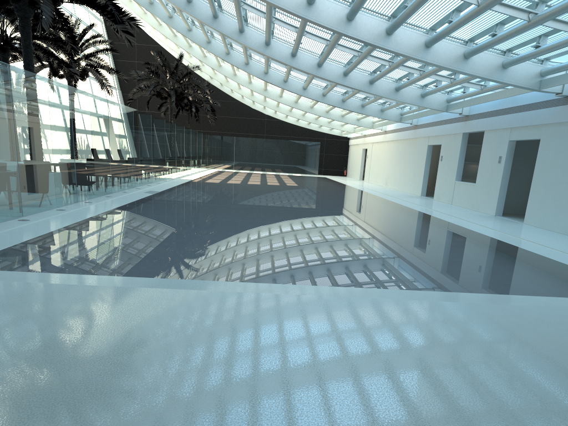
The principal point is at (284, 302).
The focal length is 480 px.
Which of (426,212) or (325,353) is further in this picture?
(426,212)

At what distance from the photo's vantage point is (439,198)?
1996 cm

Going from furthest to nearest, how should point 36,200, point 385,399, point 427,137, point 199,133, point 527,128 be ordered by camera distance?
point 199,133
point 427,137
point 527,128
point 36,200
point 385,399

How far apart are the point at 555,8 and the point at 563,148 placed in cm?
494

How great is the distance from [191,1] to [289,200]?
724 cm

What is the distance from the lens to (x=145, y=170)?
18.6 m

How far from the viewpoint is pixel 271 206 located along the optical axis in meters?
14.3

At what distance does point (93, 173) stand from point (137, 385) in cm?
1149

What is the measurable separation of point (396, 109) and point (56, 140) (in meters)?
17.2

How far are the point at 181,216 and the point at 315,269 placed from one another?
5.47 metres

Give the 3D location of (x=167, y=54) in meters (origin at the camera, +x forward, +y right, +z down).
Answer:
(38.71, -9.35, -19.93)

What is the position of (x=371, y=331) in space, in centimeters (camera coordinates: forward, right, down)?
(419, 76, 25)

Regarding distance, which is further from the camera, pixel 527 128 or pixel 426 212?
pixel 426 212

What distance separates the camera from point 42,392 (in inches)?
111

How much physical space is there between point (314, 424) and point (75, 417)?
1.29 metres

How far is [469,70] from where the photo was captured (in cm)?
1137

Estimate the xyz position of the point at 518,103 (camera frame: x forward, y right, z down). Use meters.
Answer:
(14.02, 6.81, -5.78)

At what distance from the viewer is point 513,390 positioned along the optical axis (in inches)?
128

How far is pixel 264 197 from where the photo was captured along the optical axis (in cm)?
1728

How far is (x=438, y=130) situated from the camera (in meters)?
20.4

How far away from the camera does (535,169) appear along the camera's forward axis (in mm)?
13060

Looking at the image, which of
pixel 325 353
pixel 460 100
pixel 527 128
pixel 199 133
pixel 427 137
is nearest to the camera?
pixel 325 353

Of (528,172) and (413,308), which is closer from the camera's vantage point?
(413,308)
